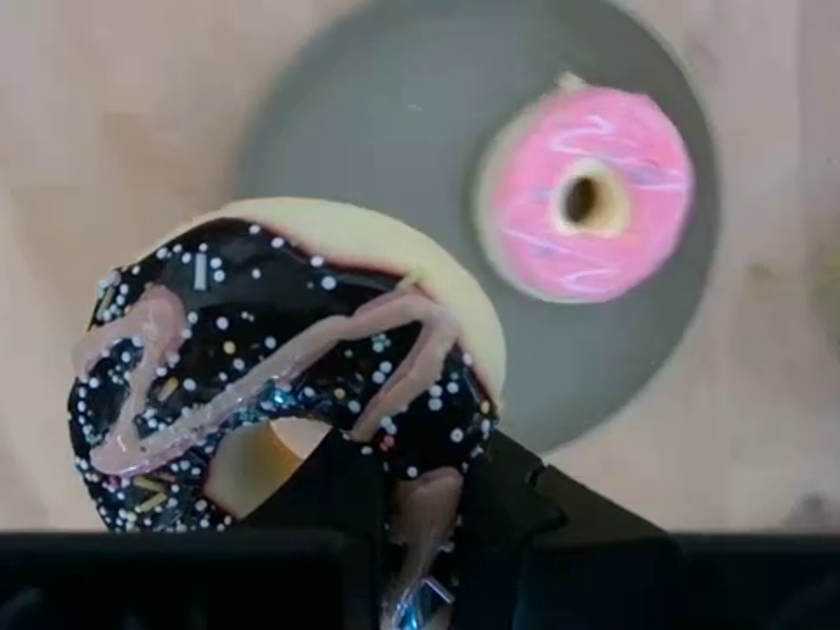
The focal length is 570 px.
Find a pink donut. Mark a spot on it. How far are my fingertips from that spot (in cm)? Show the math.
Where the fingertips would meet: pixel (403, 413), depth: about 10.9 cm
Pink donut: pixel (585, 182), depth: about 22.1 cm
Ahead = object depth - fingertip depth = 22.1 - 10.9 = 11.2 cm
Right of the fingertips: about 8.2 cm
Down from the fingertips: about -7.1 cm
Straight-line distance = sqrt(ahead^2 + right^2 + down^2) = sqrt(11.2^2 + 8.2^2 + (-7.1)^2) = 15.6 cm
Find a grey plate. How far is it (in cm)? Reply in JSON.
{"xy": [403, 88], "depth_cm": 22.7}
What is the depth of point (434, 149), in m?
0.236
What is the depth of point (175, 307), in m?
0.089
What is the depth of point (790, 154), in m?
0.251
